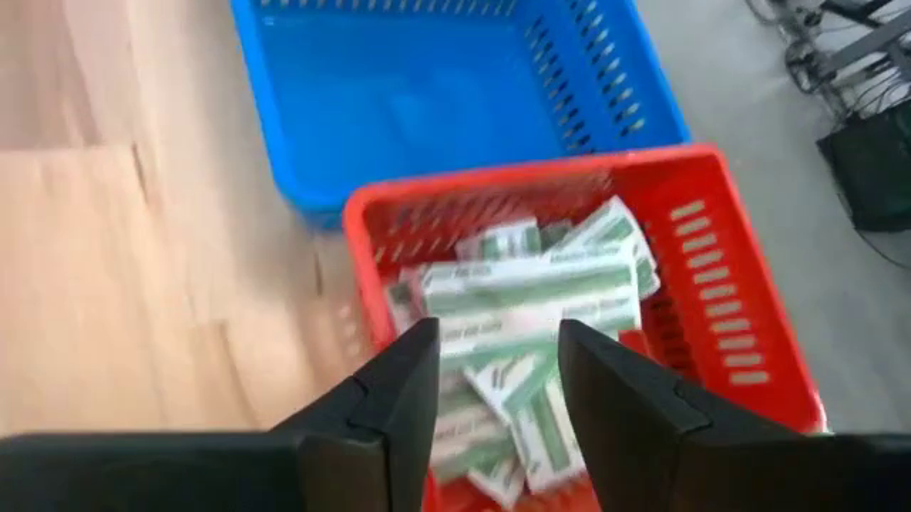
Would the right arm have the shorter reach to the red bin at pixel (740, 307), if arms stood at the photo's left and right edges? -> Yes
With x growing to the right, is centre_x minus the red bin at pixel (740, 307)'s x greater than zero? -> No
